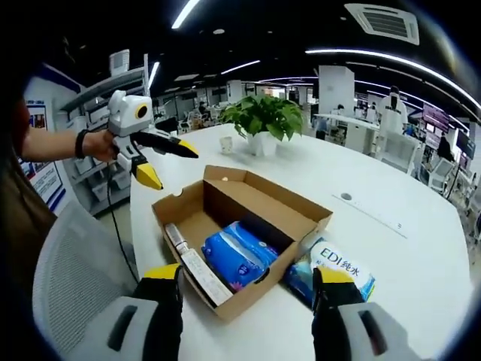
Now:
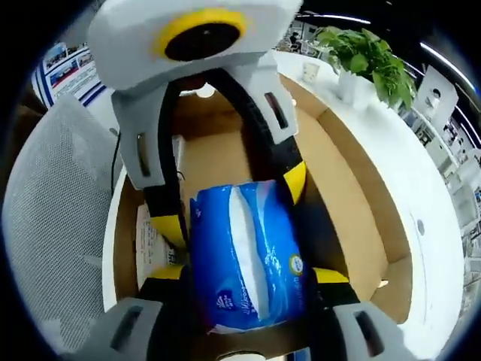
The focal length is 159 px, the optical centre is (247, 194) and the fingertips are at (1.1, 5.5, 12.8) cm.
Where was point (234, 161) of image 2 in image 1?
[208, 225]
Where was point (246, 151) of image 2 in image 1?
[210, 217]
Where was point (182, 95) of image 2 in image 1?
[162, 198]
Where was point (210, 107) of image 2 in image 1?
[181, 201]
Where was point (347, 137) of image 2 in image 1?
[265, 183]
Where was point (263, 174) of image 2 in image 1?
[227, 224]
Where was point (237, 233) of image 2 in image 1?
[232, 245]
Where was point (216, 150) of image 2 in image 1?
[195, 223]
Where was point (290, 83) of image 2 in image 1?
[218, 169]
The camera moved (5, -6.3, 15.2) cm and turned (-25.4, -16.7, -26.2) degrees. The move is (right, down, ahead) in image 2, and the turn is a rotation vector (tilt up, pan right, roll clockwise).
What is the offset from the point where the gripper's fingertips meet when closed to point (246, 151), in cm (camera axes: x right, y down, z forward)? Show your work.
Same point in image 1: (210, 217)
Lens distortion: small
With the camera's turn undone = (210, 217) rotated by (25.4, 16.7, 26.2) degrees = (266, 138)
Shift in x = 266 - 246 = 20 px
Pixels from centre = 266 - 247 = 19 px
Depth = (focal length * move right - pixels from centre * move ahead) / shift = (159 * 5 - 19 * 15.2) / 20 = (795 - 288.8) / 20 = 506.2 / 20 = 25.3 cm
Right of the camera ~ -0.2 cm
Down from the camera ~ -7.0 cm
Offset = (right, down, depth) - fingertips = (-0.2, -7.0, 25.3) - (1.1, 5.5, 12.8) = (-1.3, -12.5, 12.5) cm
Between the fingers? no
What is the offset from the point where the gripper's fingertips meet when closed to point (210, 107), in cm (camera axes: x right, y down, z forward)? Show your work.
Same point in image 1: (181, 201)
Lens distortion: significant, but it mostly cancels in the depth
With the camera's turn undone = (181, 201) rotated by (25.4, 16.7, 26.2) degrees = (246, 109)
Shift in x = 246 - 210 = 36 px
Pixels from centre = 246 - 247 = -1 px
Depth = (focal length * move right - pixels from centre * move ahead) / shift = (159 * 5 - (-1) * 15.2) / 36 = (795 - (-15.2)) / 36 = 810.2 / 36 = 22.5 cm
Right of the camera ~ -6.0 cm
Down from the camera ~ -14.1 cm
Offset = (right, down, depth) - fingertips = (-6.0, -14.1, 22.5) - (1.1, 5.5, 12.8) = (-7.1, -19.6, 9.7) cm
Between the fingers? no
